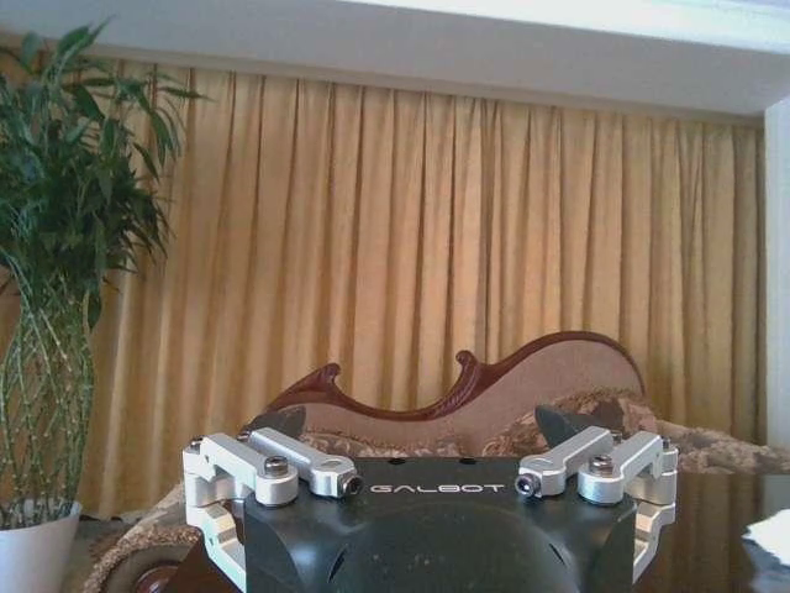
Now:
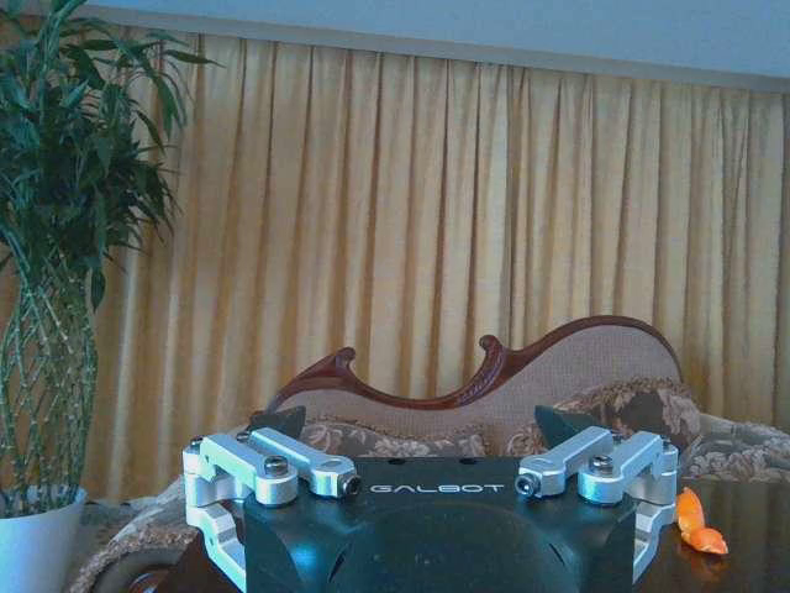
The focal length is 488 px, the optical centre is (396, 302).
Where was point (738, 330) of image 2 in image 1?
[698, 343]
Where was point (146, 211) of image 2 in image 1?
[141, 236]
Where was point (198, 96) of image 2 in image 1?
[189, 128]
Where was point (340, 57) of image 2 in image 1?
[324, 90]
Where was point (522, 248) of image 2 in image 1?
[497, 268]
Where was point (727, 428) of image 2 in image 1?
[680, 433]
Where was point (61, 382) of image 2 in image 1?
[60, 399]
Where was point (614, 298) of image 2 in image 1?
[582, 315]
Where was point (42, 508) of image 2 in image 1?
[39, 520]
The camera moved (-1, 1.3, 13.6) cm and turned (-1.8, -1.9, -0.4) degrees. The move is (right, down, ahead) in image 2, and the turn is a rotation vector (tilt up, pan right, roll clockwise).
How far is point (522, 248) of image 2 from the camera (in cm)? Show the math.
Same point in image 1: (497, 268)
Lens distortion: small
Without the rotation = (497, 268) rotated by (1.8, 1.9, 0.4) degrees = (515, 253)
Parallax in x = 515 - 522 = -7 px, too small to triangulate
Depth ≈ 247.5 cm
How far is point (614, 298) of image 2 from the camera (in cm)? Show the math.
Same point in image 1: (582, 315)
Lens distortion: small
Without the rotation = (582, 315) rotated by (1.8, 1.9, 0.4) degrees = (601, 301)
Parallax in x = 601 - 614 = -13 px
Pixels from centre = 601 - 396 = 205 px
Depth = (focal length * move right - pixels from centre * move ahead) / parallax = (488 * (-1) - 205 * 13.6) / (-13) = (-488 - 2788) / (-13) = -3276 / (-13) = 252.0 cm
